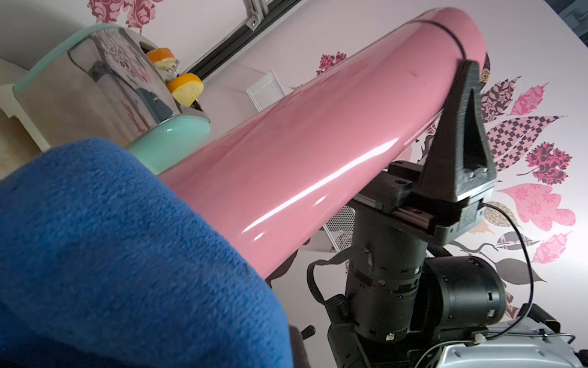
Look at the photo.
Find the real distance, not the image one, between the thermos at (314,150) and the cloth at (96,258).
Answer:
Approx. 0.087 metres
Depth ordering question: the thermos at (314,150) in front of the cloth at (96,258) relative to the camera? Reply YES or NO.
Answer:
NO
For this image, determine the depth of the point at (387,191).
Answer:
Approx. 0.205 metres
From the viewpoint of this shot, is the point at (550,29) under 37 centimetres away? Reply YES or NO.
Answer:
NO
